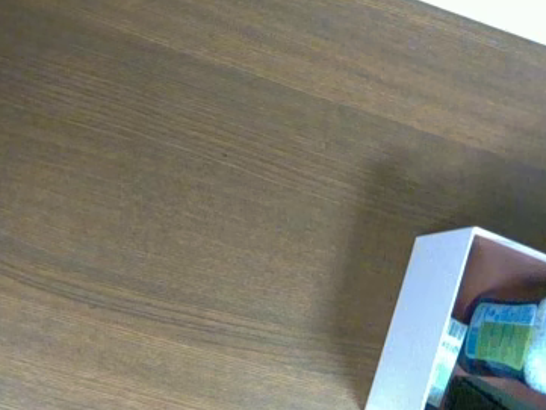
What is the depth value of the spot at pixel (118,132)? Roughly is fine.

48 cm from the camera.

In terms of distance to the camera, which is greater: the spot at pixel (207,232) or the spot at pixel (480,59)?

The spot at pixel (480,59) is further.

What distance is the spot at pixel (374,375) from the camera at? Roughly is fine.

Depth: 49 cm.

